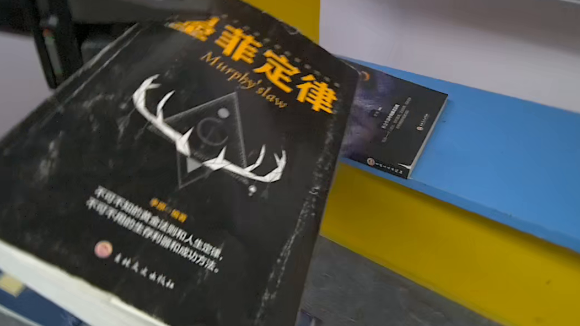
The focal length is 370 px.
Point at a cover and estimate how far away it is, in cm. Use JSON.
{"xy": [399, 107], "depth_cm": 42.5}
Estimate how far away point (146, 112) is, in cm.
18.5
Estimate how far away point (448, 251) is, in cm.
45.7
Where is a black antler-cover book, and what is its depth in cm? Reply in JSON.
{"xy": [145, 201], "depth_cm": 16.0}
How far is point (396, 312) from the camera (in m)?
0.42
